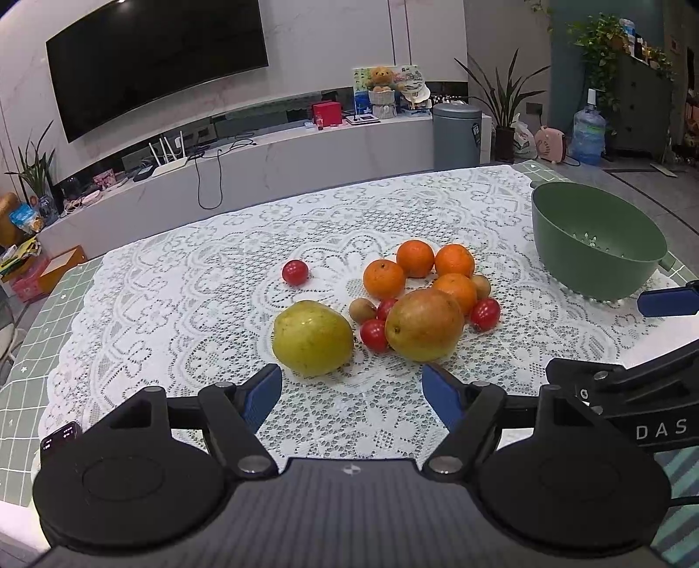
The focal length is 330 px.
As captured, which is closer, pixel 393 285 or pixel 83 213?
pixel 393 285

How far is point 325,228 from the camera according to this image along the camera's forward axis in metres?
0.494

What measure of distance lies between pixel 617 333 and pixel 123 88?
2.058 meters

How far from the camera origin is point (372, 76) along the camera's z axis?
1514mm

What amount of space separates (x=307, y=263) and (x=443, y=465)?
0.383 metres

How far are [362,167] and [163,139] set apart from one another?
3.682 feet

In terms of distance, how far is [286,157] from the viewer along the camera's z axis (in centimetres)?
150.3

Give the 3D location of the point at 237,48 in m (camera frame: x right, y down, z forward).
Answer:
(-0.571, -1.214, 1.212)

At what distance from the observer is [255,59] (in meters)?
1.277

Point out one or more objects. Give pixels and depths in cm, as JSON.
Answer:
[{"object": "mango", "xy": [424, 324], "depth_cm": 25.2}, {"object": "green pear", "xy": [311, 338], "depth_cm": 25.8}, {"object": "green colander bowl", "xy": [562, 232], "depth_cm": 28.2}]

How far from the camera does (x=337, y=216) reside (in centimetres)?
52.1

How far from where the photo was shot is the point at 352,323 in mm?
334

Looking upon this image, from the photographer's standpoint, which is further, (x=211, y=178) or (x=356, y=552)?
(x=211, y=178)

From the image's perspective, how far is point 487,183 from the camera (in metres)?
0.579

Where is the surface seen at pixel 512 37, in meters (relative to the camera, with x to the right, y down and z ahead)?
(1.072, -1.697, 1.466)

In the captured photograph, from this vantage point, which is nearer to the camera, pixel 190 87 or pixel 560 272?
pixel 560 272

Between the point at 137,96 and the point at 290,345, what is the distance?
1.785 m

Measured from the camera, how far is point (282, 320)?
26.8cm
